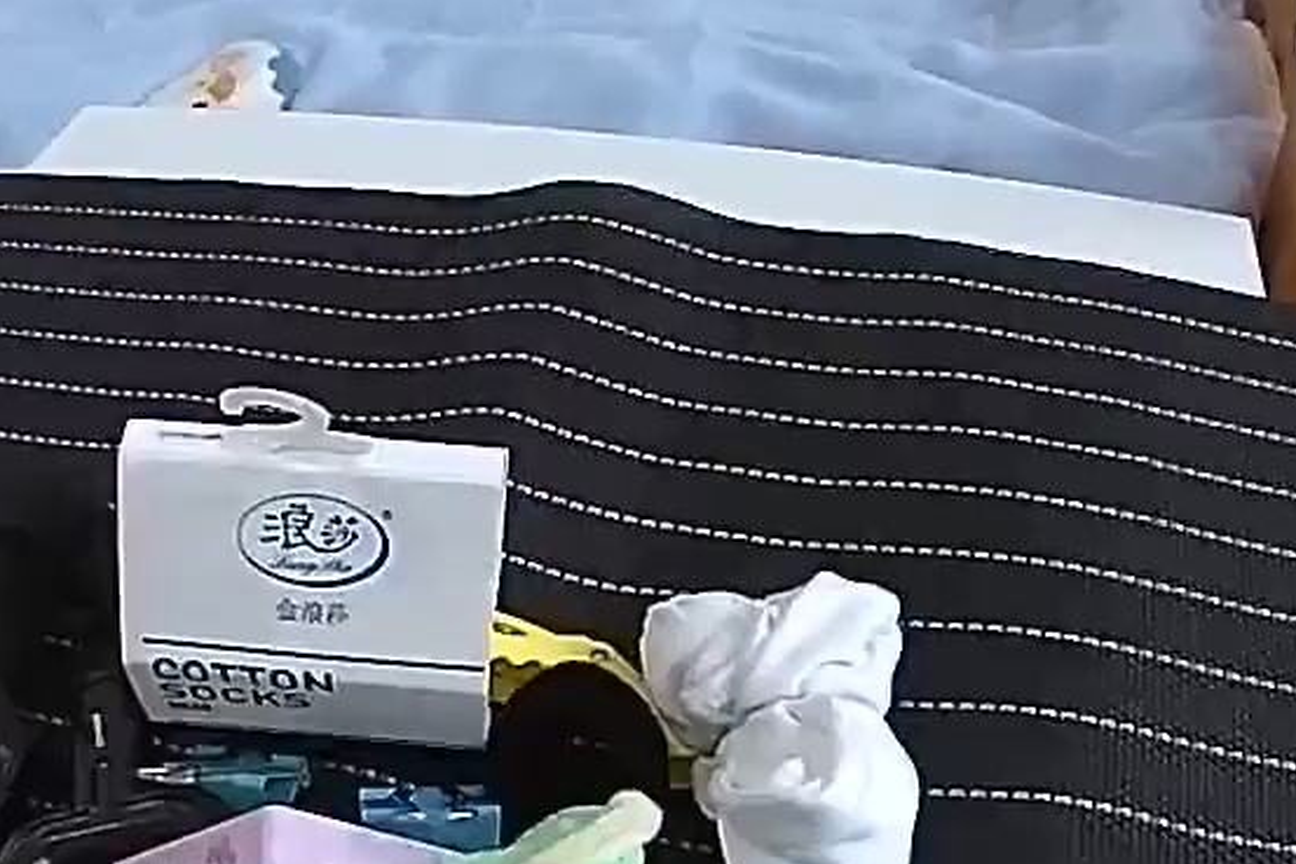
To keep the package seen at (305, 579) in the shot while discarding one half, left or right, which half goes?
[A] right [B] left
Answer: A
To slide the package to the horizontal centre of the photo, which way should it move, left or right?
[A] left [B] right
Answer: B
